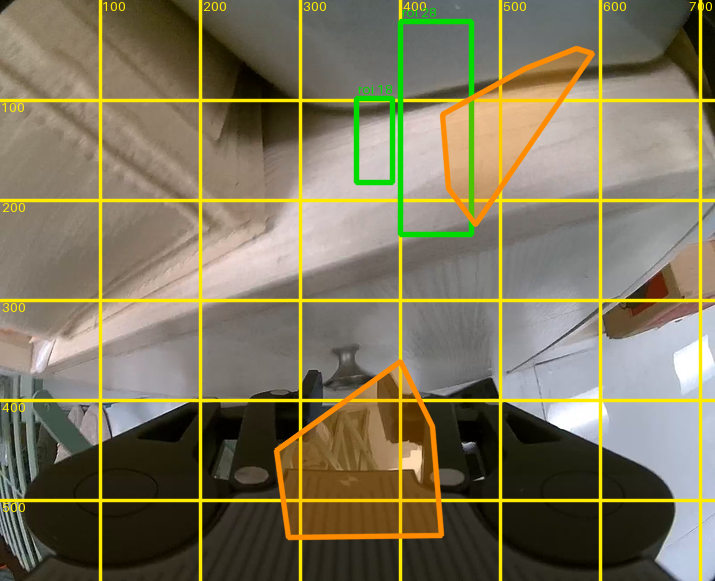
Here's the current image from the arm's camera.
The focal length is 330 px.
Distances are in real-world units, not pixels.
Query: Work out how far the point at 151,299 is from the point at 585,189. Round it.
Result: ~17 cm
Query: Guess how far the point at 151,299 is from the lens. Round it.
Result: ~12 cm
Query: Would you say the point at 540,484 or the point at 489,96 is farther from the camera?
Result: The point at 489,96
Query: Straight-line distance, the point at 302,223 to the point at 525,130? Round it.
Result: ~8 cm
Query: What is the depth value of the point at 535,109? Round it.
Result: ~9 cm
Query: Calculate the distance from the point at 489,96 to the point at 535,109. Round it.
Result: ~2 cm
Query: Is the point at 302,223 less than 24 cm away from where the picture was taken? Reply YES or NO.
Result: YES
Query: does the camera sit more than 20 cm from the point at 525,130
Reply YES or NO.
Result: NO
